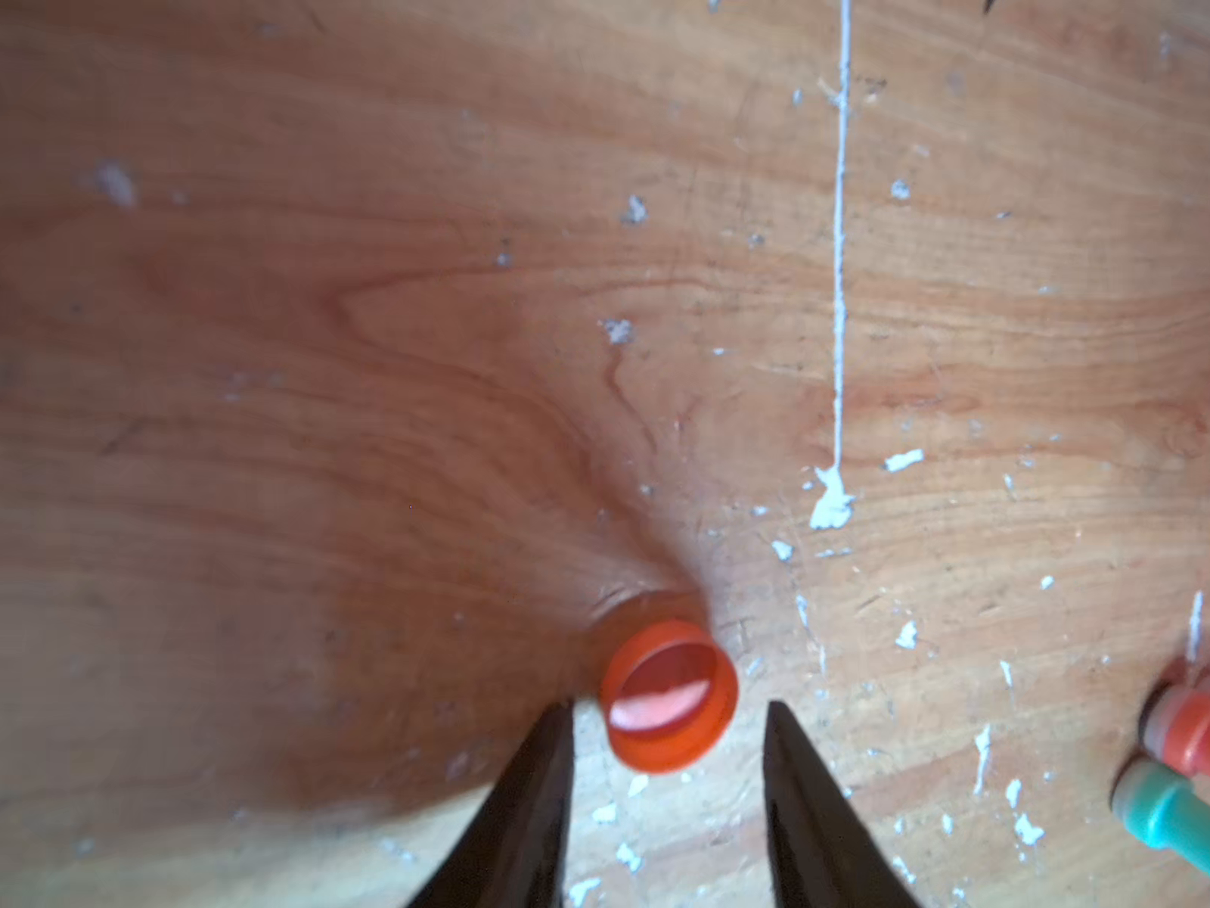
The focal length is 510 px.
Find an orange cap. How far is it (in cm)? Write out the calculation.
Pixel: (668, 651)
Endpoints: (611, 745), (720, 648)
Size in pixels = sqrt((720 - 611)^2 + (745 - 648)^2) = 146 px
Real size ≈ 2.7 cm
Distance from the camera = focal length * real size / size in pixels = 510 * 2.7 / 146 = 9.4 cm
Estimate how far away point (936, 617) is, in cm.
13.1
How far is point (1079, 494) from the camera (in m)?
0.144
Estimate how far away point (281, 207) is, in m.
0.067
